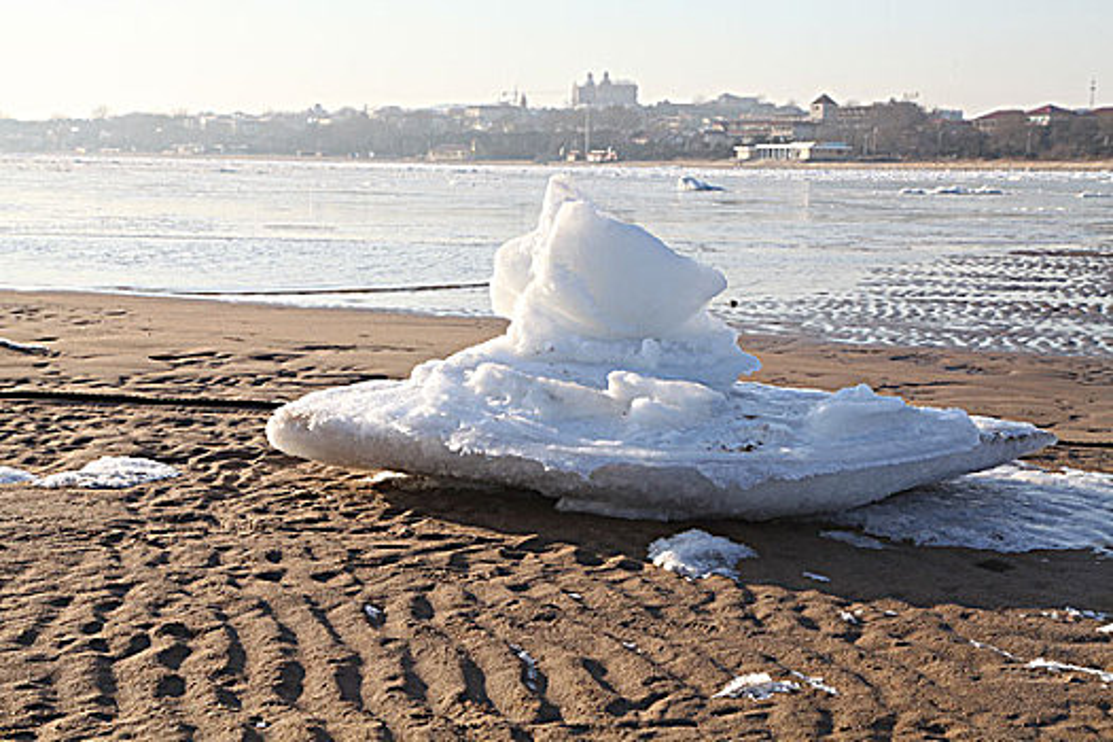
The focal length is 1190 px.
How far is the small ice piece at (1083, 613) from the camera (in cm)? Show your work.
Edges: (1063, 610), (1108, 618)
Physical size ≈ 17.1 cm
Size in the image = √((1108 - 1063)² + (618 - 610)²) = 46 px
Distance = focal length × physical size / size in the image = 1190 × 17.1 / 46 = 442.4 cm
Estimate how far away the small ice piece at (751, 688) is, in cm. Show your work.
Edges: (721, 688), (799, 688)
Physical size ≈ 24.8 cm
Size in the image = 799 - 721 = 78 px
Distance = focal length × physical size / size in the image = 1190 × 24.8 / 78 = 378.4 cm
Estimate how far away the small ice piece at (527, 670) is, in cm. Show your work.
Edges: (517, 644), (536, 691)
Physical size ≈ 16.6 cm
Size in the image = √((536 - 517)² + (691 - 644)²) = 51 px
Distance = focal length × physical size / size in the image = 1190 × 16.6 / 51 = 387.3 cm
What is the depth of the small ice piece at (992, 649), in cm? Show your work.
Edges: (968, 640), (1023, 662)
Physical size ≈ 20.4 cm
Size in the image = √((1023 - 968)² + (662 - 640)²) = 59 px
Distance = focal length × physical size / size in the image = 1190 × 20.4 / 59 = 411.5 cm
